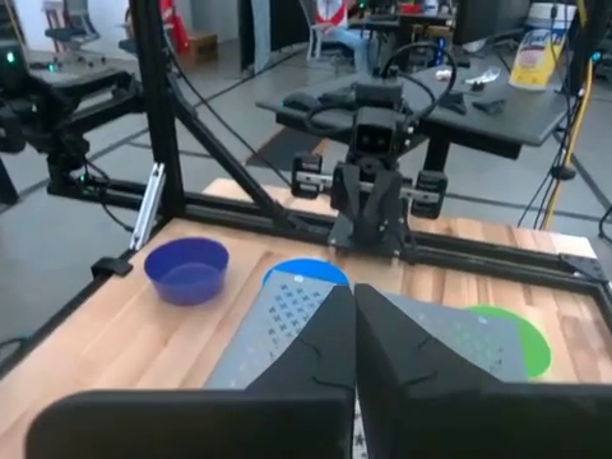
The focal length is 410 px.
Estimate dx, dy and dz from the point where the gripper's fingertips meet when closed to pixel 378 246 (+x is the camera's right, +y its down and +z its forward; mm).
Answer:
(107, 9, 572)

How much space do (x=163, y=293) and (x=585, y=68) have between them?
1.21m

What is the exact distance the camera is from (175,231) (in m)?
0.74

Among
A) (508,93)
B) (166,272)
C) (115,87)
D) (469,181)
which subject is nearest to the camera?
(166,272)

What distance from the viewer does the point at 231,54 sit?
5.73 meters

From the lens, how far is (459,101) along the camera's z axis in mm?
971

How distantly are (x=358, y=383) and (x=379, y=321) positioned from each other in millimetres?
17

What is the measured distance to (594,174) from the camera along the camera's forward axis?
10.223 ft

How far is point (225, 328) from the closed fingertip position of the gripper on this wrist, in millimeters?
468

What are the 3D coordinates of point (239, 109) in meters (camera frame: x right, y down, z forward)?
(-0.635, -1.143, 3.944)

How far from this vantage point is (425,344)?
2.80 inches

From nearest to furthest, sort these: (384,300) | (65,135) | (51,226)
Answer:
(384,300) → (65,135) → (51,226)

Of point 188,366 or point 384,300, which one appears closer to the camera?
point 384,300

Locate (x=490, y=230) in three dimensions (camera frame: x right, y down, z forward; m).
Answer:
(0.346, 0.001, 0.769)

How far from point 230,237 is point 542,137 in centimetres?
65.9

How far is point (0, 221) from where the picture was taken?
2282mm

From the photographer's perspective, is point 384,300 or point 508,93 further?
point 508,93

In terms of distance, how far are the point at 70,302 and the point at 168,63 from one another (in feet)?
1.25

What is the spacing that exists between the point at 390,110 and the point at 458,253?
12.77 inches

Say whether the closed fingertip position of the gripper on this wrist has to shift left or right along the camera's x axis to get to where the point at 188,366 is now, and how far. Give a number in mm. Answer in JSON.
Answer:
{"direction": "left", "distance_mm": 153}

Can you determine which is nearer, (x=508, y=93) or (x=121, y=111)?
(x=121, y=111)

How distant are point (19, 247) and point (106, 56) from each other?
3991 millimetres

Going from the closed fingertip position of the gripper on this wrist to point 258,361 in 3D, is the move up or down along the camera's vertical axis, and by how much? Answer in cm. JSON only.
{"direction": "down", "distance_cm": 8.1}

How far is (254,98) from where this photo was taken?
167.16 inches

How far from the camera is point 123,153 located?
3.09 metres

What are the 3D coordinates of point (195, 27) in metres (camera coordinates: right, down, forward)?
(-1.436, -2.631, 5.405)

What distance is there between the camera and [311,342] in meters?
0.07
